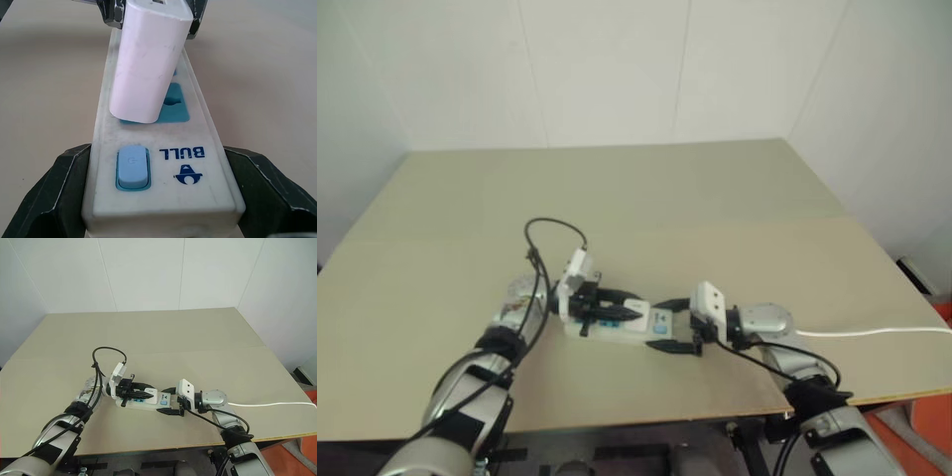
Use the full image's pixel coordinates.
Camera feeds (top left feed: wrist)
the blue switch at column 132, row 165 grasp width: 1.2 centimetres
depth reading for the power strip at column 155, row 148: 8.8 centimetres
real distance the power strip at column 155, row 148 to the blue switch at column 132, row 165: 1.3 centimetres
